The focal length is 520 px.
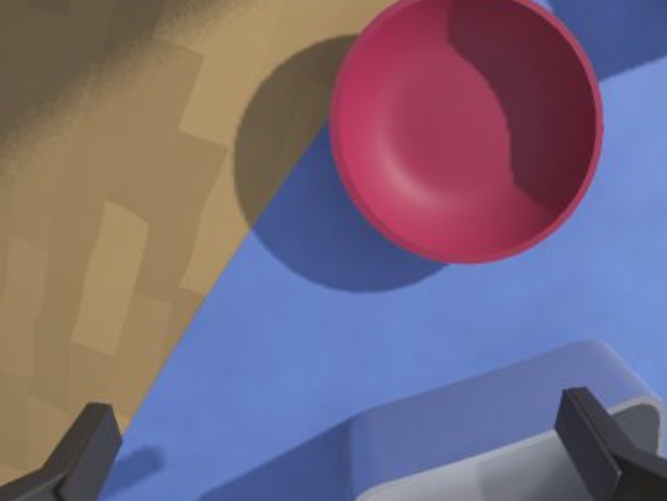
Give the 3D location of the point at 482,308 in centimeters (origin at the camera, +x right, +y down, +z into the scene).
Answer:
(5.9, 2.2, 19.9)

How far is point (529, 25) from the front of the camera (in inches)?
5.95

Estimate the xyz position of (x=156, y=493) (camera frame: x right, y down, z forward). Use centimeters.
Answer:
(-8.8, 11.7, 22.4)

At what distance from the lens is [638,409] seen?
184mm

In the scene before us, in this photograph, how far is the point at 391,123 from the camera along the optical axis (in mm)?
172

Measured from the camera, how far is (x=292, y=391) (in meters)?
0.21

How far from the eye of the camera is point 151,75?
168mm

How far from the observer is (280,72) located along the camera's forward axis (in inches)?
6.69

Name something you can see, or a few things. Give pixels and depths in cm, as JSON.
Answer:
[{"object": "tray", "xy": [498, 494], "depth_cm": 22.7}, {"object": "bowl", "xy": [467, 123], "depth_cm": 17.2}]

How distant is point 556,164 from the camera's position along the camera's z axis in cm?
17.0

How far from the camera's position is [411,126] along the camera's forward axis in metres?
0.17
